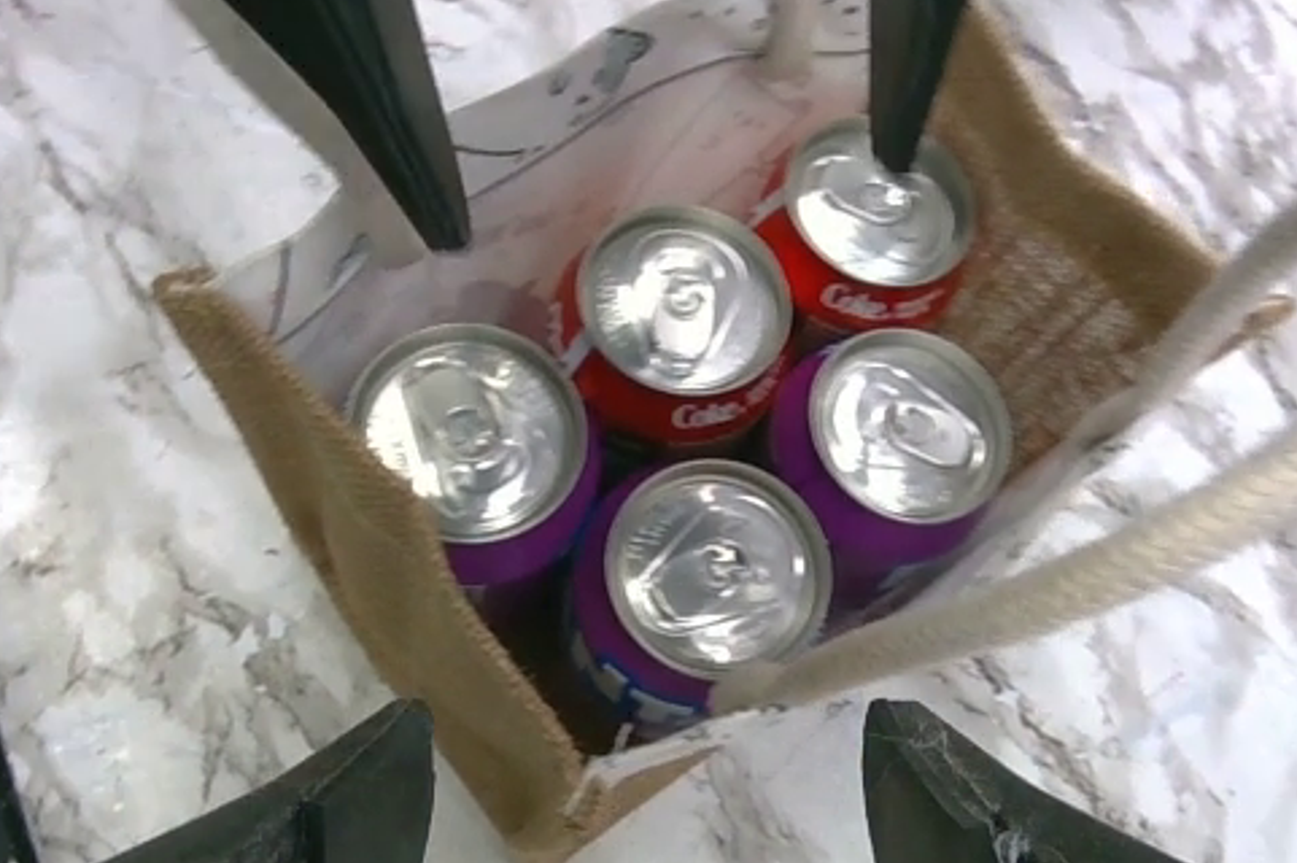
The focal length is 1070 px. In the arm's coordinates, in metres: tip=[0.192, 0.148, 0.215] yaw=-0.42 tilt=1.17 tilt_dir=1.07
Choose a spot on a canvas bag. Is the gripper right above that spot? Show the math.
Canvas bag: at (1090, 300)
Spot straight below the gripper: (603, 762)
Error right in the picture ≈ 0.138 m
Error up in the picture ≈ 0.133 m
Picture right, in the arm's axes = (cos(yaw), sin(yaw)) = (cos(-0.42), sin(-0.42)) = (0.913, -0.408)
Picture up, in the arm's axes = (-sin(yaw), cos(yaw)) = (0.408, 0.913)
Move = error right × picture right + error up × picture up = 0.138 × (0.913, -0.408) + 0.133 × (0.408, 0.913) = (0.180, 0.065) m
Target = tip + move = (0.192, 0.148) + (0.180, 0.065) = (0.372, 0.213) m
Distance to move = √(0.180² + 0.065²) = 0.191 m
Lined up (within 0.02 m)? 0.191 ≥ 0.02, so no
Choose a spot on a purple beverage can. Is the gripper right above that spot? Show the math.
Purple beverage can: at (462, 408)
Spot straight below the gripper: (603, 762)
Error right in the picture ≈ -0.029 m
Error up in the picture ≈ 0.085 m
Picture right, in the arm's axes = (cos(yaw), sin(yaw)) = (cos(-0.42), sin(-0.42)) = (0.913, -0.408)
Picture up, in the arm's axes = (-sin(yaw), cos(yaw)) = (0.408, 0.913)
Move = error right × picture right + error up × picture up = -0.029 × (0.913, -0.408) + 0.085 × (0.408, 0.913) = (0.008, 0.089) m
Target = tip + move = (0.192, 0.148) + (0.008, 0.089) = (0.200, 0.237) m
Distance to move = √(0.008² + 0.089²) = 0.089 m
Lined up (within 0.02 m)? 0.089 ≥ 0.02, so no
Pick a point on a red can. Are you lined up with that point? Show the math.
Red can: at (869, 244)
Spot straight below the gripper: (603, 762)
Error right in the picture ≈ 0.076 m
Error up in the picture ≈ 0.144 m
Picture right, in the arm's axes = (cos(yaw), sin(yaw)) = (cos(-0.42), sin(-0.42)) = (0.913, -0.408)
Picture up, in the arm's axes = (-sin(yaw), cos(yaw)) = (0.408, 0.913)
Move = error right × picture right + error up × picture up = 0.076 × (0.913, -0.408) + 0.144 × (0.408, 0.913) = (0.128, 0.100) m
Target = tip + move = (0.192, 0.148) + (0.128, 0.100) = (0.320, 0.248) m
Distance to move = √(0.128² + 0.100²) = 0.162 m
Lined up (within 0.02 m)? 0.162 ≥ 0.02, so no
